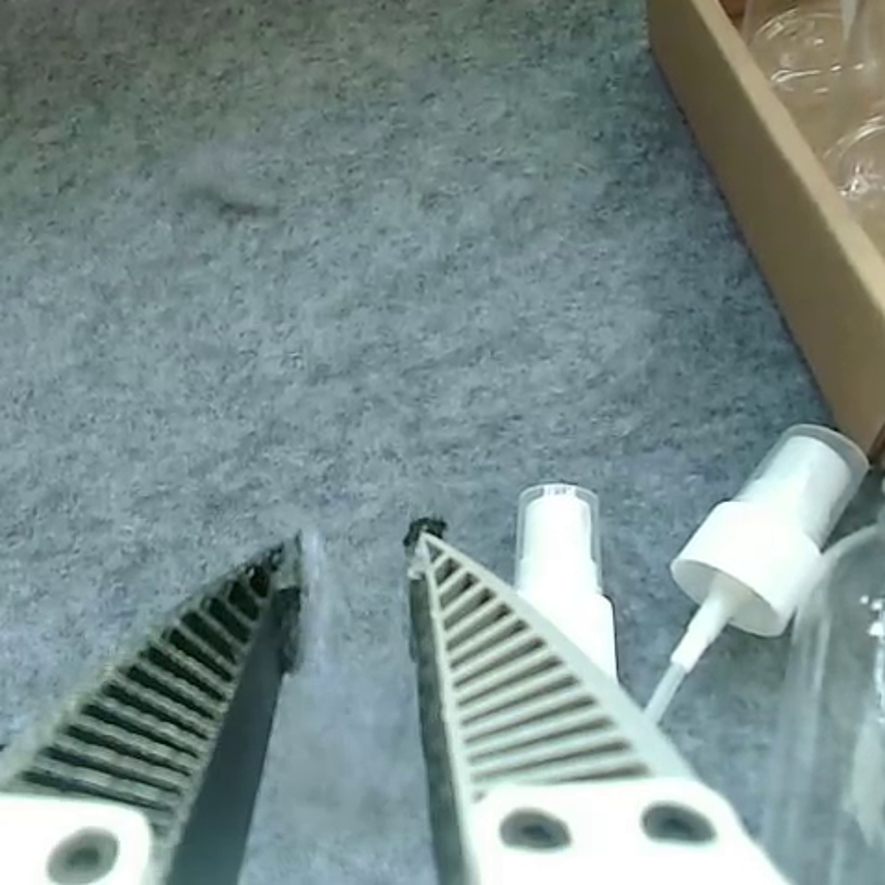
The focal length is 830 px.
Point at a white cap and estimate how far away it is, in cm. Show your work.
Location: (747, 565)
Edges: (681, 667), (837, 433)
Size in the image = √((837 - 681)² + (667 - 433)²) = 281 px
Real size ≈ 5.8 cm
Distance from the camera = focal length · real size / size in the image = 830 · 5.8 / 281 = 17.1 cm
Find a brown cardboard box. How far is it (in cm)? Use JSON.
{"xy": [850, 311], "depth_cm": 16.3}
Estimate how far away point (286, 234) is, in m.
0.262
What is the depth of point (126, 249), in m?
0.281
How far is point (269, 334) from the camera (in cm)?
24.6
